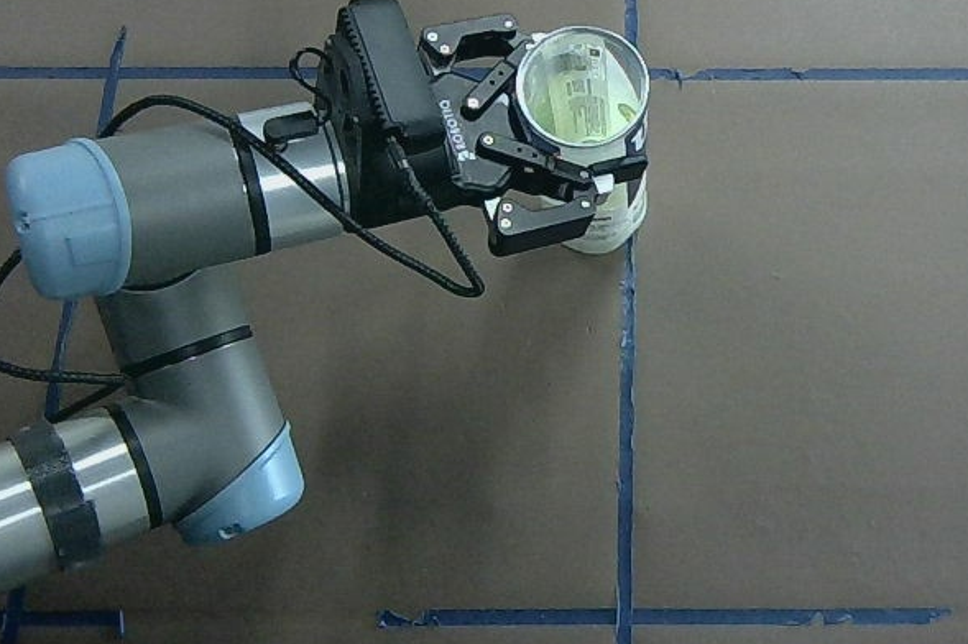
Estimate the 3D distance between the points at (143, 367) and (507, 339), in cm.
25.4
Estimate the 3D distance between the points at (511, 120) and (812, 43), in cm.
33.0
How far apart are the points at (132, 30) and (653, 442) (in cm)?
52.1
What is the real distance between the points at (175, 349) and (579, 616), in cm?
31.2
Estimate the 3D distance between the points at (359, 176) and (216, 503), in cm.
21.3
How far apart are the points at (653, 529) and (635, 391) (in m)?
0.095
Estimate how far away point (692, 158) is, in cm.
87.2
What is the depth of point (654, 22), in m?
0.914
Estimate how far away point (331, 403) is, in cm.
80.4
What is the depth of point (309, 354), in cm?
82.1
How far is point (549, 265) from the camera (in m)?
0.847
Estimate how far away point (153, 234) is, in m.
0.555
